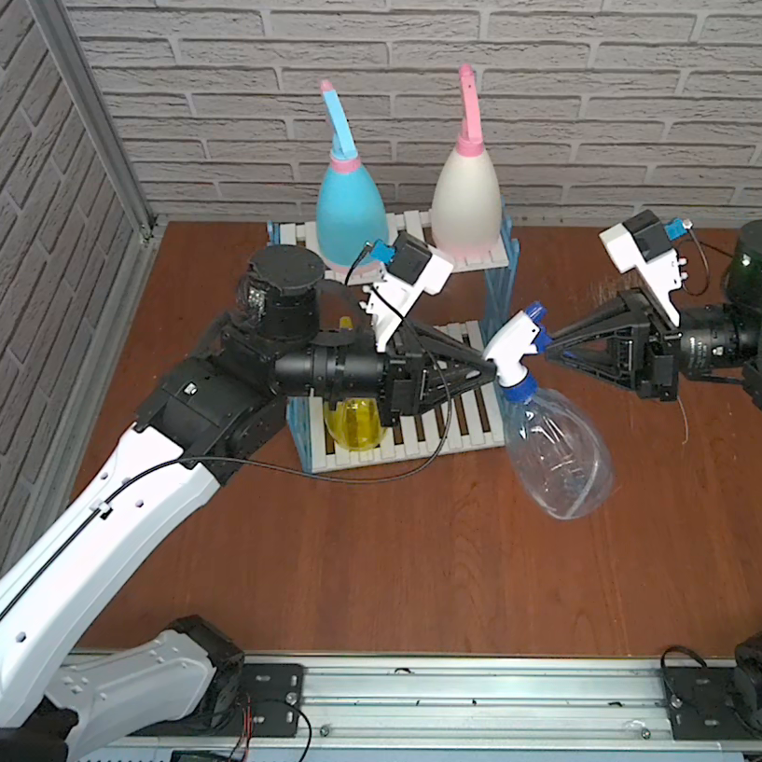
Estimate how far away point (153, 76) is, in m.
1.042
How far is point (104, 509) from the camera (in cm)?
43.5
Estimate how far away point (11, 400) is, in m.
0.888
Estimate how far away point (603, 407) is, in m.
1.000
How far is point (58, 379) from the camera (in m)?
1.005
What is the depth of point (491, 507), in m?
0.901
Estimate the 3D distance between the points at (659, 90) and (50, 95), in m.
0.916
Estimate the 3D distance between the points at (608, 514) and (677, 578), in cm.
11.0
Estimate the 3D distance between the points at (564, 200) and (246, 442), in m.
0.889
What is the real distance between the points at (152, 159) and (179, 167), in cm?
4.5
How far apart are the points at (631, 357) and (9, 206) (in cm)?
79.3
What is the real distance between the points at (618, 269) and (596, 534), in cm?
47.7
